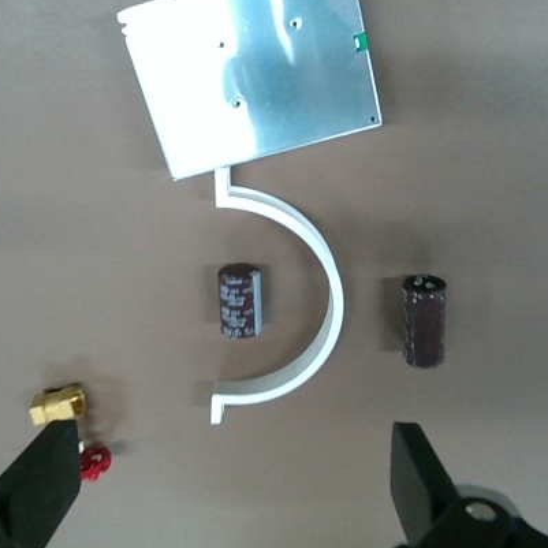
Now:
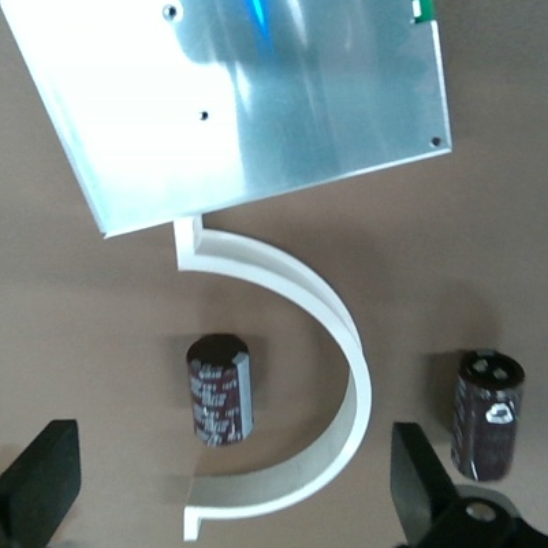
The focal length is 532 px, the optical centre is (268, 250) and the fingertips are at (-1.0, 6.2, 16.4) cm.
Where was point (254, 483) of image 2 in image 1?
[263, 381]
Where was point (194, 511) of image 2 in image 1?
[219, 398]
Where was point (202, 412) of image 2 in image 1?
[228, 312]
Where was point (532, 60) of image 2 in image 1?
[433, 76]
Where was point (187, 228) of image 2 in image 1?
[223, 178]
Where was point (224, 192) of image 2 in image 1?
[246, 151]
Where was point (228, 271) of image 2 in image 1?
[249, 208]
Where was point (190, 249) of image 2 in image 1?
[224, 193]
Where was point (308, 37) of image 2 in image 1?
[297, 59]
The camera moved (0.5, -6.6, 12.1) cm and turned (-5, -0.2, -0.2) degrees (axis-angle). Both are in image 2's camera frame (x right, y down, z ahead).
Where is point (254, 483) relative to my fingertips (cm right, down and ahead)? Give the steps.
In image 1: (263, 381)
Lens distortion: small
Without the rotation = (263, 381) rotated by (5, 0.2, 0.2) degrees = (265, 333)
Disparity in y = 333 - 483 = -150 px
Pixels from centre = 333 - 250 = 83 px
Depth = (focal length × move down - pixels from centre × move ahead) / disparity = (532 × (-6.6) - 83 × 12.1) / (-150) = (-3511.2 - 1004.3) / (-150) = -4515.5 / (-150) = 30.1 cm
Right of the camera = (x - centre x) × depth / focal length = (254 - 268) × 30.1 / 532 = -0.8 cm
Down from the camera = (y - centre y) × depth / focal length = (483 - 250) × 30.1 / 532 = 13.2 cm
Offset = (right, down, depth) - fingertips = (-0.8, 13.2, 30.1) - (-1.0, 6.2, 16.4) = (0.2, 7.0, 13.7) cm
Is that point where the fingertips would close? no
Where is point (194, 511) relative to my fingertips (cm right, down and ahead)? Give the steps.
In image 1: (219, 398)
Lens distortion: small
Without the rotation = (219, 398) rotated by (5, 0.2, 0.2) degrees = (221, 349)
Disparity in y = 349 - 511 = -162 px
Pixels from centre = 349 - 250 = 99 px
Depth = (focal length × move down - pixels from centre × move ahead) / disparity = (532 × (-6.6) - 99 × 12.1) / (-162) = (-3511.2 - 1197.9) / (-162) = -4709.1 / (-162) = 29.1 cm
Right of the camera = (x - centre x) × depth / focal length = (194 - 268) × 29.1 / 532 = -4.0 cm
Down from the camera = (y - centre y) × depth / focal length = (511 - 250) × 29.1 / 532 = 14.3 cm
Offset = (right, down, depth) - fingertips = (-4.0, 14.3, 29.1) - (-1.0, 6.2, 16.4) = (-3.0, 8.1, 12.7) cm
Is that point where the fingertips would close? no
